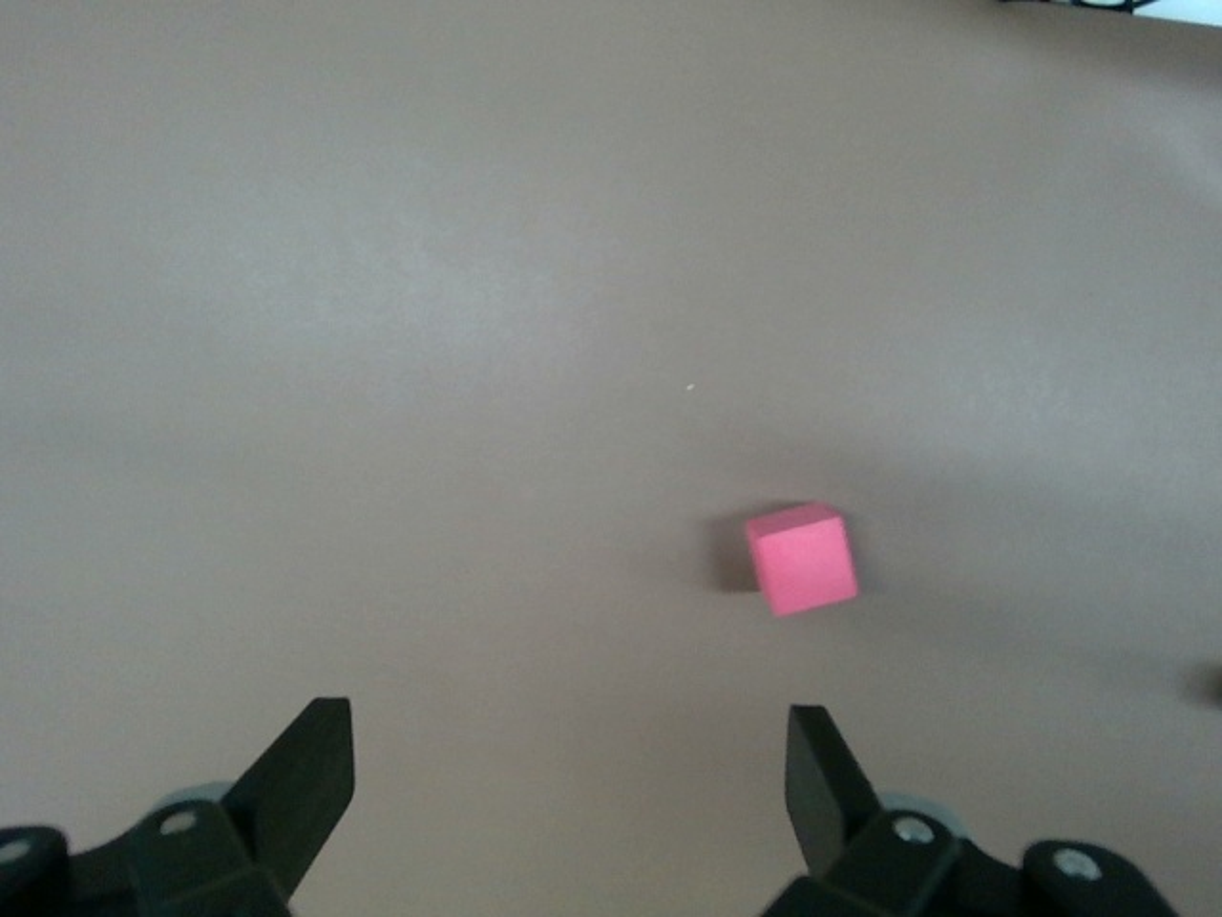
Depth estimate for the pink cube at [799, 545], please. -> Approx. 518 millimetres
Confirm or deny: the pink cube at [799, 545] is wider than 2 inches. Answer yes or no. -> Yes
